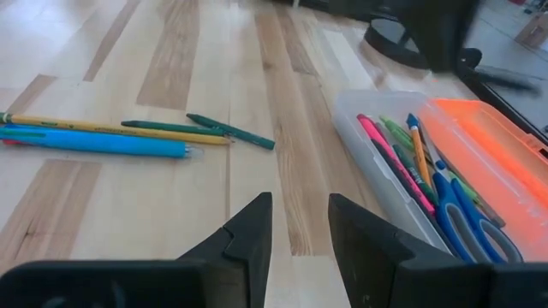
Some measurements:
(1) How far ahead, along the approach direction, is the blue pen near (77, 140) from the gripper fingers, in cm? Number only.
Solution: 10.1
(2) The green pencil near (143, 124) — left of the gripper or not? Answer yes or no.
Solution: yes
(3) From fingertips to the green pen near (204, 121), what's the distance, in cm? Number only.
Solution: 18.1
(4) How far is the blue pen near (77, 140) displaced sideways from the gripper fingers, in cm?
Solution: 15.8 left
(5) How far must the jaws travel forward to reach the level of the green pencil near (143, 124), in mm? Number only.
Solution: 139
